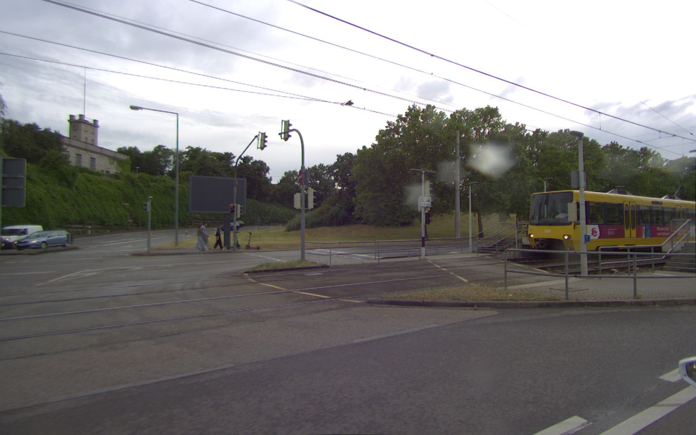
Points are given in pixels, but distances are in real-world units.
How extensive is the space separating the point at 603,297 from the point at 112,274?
12835 mm

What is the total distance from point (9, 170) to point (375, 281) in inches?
974

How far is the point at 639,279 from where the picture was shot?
30.8 feet

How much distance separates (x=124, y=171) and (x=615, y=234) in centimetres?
7131

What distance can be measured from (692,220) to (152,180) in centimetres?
8463

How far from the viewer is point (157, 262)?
48.9 feet

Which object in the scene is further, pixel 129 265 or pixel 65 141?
pixel 65 141

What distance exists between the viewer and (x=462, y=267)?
1231 cm

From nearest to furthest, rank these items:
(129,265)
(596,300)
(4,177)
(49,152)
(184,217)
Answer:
1. (596,300)
2. (129,265)
3. (4,177)
4. (49,152)
5. (184,217)

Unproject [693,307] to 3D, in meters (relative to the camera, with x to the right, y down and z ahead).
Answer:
(6.00, 1.47, 6.25)

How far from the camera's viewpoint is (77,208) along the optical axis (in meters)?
47.4

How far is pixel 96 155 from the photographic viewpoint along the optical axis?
6855cm

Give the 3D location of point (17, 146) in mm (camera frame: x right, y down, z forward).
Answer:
(-45971, -9779, 49250)

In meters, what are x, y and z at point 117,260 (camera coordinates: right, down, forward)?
(-10.61, 1.76, 16.23)

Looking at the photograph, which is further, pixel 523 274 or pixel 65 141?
pixel 65 141

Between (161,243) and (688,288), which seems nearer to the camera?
(688,288)

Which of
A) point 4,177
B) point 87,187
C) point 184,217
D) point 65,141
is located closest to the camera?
point 4,177

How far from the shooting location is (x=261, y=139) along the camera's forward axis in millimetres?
20131

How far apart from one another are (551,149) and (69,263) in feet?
177

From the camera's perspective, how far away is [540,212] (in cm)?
2071

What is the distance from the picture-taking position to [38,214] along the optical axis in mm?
39885

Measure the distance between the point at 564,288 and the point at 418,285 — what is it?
3.05 metres

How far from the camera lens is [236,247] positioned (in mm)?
24602
